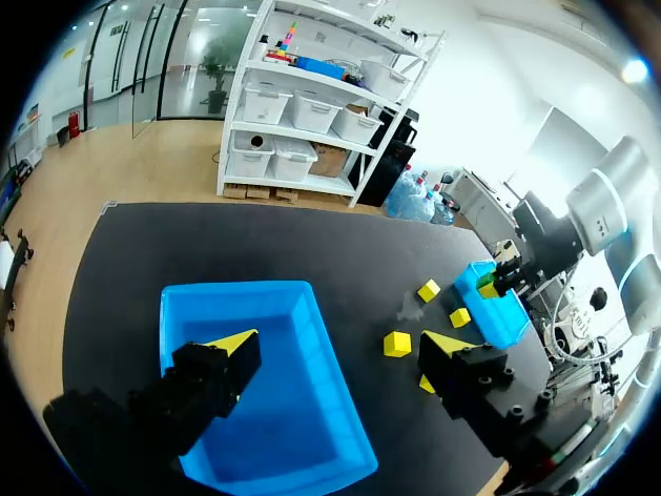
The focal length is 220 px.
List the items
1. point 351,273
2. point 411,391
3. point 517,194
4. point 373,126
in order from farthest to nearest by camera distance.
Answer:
point 517,194
point 373,126
point 351,273
point 411,391

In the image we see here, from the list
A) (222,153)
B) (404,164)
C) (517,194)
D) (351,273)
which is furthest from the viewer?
(517,194)

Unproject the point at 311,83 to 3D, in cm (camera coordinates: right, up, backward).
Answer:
(-16.4, 131.2, -140.5)

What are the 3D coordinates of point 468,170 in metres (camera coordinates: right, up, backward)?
(1.816, 1.045, -2.404)

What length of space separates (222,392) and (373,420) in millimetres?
254

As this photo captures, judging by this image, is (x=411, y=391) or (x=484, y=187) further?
(x=484, y=187)

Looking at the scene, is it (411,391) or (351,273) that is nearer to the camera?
(411,391)

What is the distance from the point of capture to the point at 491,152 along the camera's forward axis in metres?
2.351

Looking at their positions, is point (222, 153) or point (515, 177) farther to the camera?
point (515, 177)

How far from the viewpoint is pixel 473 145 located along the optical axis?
7.325ft

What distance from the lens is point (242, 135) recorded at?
124.3cm

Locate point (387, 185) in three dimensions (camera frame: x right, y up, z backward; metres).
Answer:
(0.507, 0.566, -1.896)

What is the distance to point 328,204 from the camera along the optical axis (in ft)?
5.934

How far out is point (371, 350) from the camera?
0.297m

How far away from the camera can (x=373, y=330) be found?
324 mm

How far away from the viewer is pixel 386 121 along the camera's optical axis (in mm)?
1524

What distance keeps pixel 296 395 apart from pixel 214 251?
0.788 ft

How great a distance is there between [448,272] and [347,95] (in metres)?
1.713

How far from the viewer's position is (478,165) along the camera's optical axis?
249.1 cm

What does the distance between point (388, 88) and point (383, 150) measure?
19.78 inches

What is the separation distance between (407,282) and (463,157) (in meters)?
2.806

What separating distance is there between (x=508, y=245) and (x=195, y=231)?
82.96 inches

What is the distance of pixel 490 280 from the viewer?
29.0 cm
